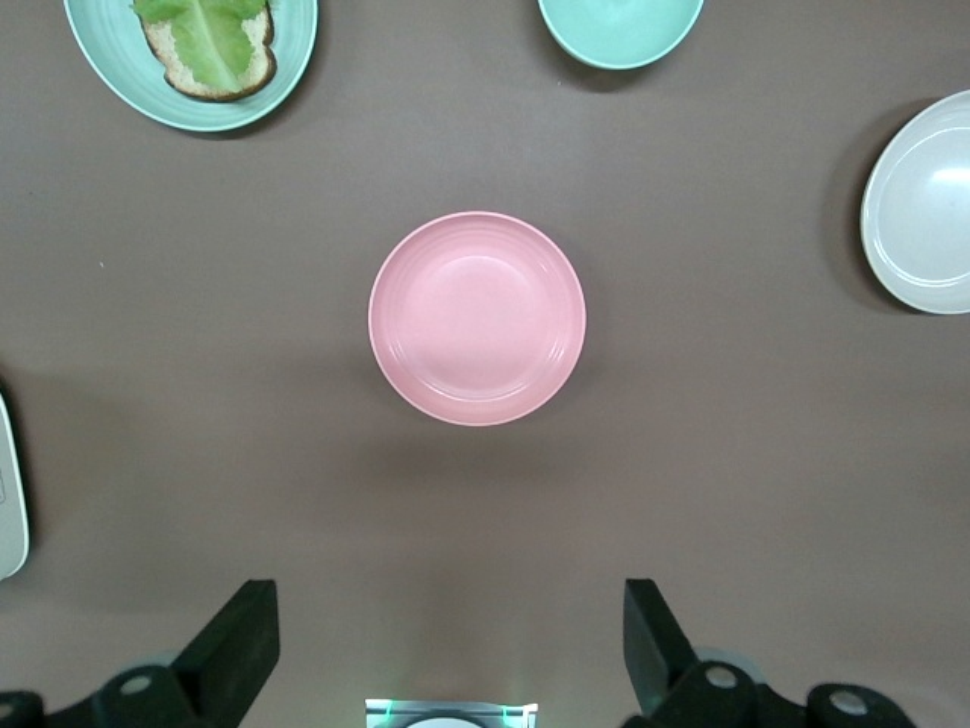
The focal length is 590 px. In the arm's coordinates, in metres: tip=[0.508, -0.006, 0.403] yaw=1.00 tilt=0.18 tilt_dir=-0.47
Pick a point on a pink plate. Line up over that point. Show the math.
Pink plate: at (476, 322)
Spot straight below the gripper: (469, 321)
Gap right in the picture ≈ 0.007 m
Gap up in the picture ≈ -0.002 m
Picture right, in the arm's axes = (cos(yaw), sin(yaw)) = (cos(1.00), sin(1.00)) = (0.540, 0.841)
Picture up, in the arm's axes = (-sin(yaw), cos(yaw)) = (-0.841, 0.540)
Move = gap right · picture right + gap up · picture up = 0.007 · (0.540, 0.841) + (-0.002) · (-0.841, 0.540) = (0.005, 0.005) m
New position = tip + move = (0.508, -0.006) + (0.005, 0.005) = (0.513, -0.001) m
Distance to move = √(0.005² + 0.005²) = 0.007 m
Already lined up (within 0.02 m)? 0.007 < 0.02, so yes
